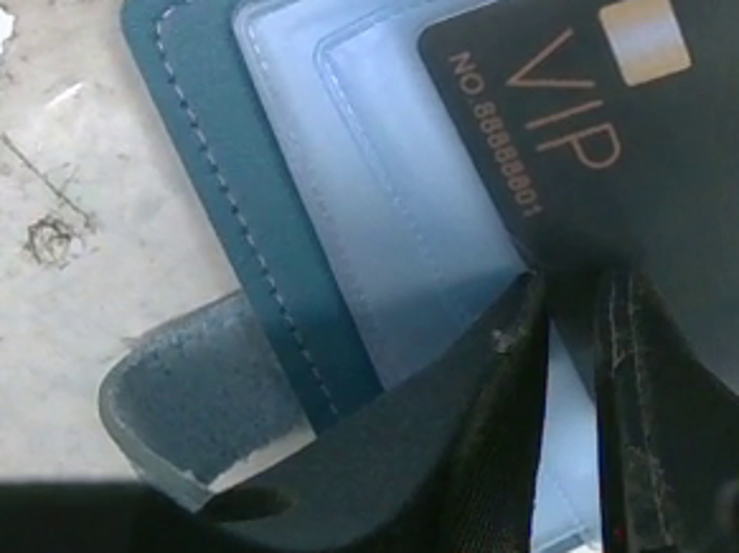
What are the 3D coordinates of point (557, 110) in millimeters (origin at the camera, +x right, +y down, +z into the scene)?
(23, -21, 136)

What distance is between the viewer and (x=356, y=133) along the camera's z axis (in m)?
0.14

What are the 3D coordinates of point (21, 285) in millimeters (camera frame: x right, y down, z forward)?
(-41, 0, 146)

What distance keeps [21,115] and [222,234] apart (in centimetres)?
2.6

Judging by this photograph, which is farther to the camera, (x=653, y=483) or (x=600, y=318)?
(x=600, y=318)

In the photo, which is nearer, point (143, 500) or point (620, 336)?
point (143, 500)

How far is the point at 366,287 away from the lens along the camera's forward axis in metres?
0.14

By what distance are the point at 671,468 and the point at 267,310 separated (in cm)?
7.6

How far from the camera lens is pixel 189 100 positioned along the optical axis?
13.6 centimetres

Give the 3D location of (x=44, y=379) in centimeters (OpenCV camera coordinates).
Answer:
(-3.9, 1.2, 15.2)

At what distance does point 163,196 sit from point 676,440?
7.9cm

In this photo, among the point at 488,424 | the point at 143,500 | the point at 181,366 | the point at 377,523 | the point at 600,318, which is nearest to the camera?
the point at 143,500

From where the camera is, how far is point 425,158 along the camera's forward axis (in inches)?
5.46

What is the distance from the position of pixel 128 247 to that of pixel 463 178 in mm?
42

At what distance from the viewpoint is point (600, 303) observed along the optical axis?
0.449 ft

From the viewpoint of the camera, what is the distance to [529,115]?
0.14 metres

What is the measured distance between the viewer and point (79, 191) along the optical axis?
14.2cm

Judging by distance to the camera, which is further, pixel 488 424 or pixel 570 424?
pixel 570 424

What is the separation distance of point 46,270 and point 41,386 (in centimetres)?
1.6

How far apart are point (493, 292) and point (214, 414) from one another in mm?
40

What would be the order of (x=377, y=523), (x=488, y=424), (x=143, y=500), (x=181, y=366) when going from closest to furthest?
(x=143, y=500) → (x=377, y=523) → (x=488, y=424) → (x=181, y=366)

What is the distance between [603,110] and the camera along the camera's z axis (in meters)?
0.14

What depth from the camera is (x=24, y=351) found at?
150 millimetres
